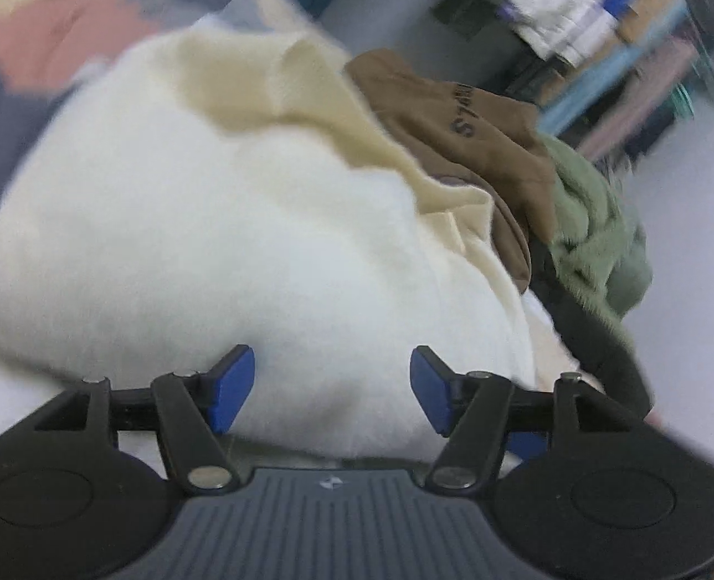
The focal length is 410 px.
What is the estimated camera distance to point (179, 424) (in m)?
0.076

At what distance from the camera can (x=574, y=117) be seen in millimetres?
1588

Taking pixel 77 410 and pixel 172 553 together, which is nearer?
pixel 172 553

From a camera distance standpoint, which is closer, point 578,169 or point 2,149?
point 2,149

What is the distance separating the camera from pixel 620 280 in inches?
31.73

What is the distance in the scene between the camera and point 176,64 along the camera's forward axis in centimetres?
25.8

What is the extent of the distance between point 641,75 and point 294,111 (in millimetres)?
2013

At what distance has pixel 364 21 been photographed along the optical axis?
6.759ft

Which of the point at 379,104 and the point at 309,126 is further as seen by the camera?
the point at 379,104

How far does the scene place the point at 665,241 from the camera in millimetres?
1850

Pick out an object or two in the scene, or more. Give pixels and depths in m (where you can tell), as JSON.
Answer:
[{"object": "cream sweater", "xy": [223, 221]}, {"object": "green fleece garment", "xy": [594, 243], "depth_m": 0.771}, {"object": "brown hoodie", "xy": [466, 126], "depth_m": 0.628}]

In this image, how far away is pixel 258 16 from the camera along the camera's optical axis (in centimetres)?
60.7

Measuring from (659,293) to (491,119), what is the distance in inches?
70.32

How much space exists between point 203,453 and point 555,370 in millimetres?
640

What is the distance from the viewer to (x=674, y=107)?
58.62 inches

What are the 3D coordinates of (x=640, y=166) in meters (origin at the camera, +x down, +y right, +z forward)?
(-0.756, 1.861, 2.140)

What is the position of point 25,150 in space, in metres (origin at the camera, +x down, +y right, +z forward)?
(-0.085, -0.211, 0.190)

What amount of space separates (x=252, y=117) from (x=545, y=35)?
144.6 cm
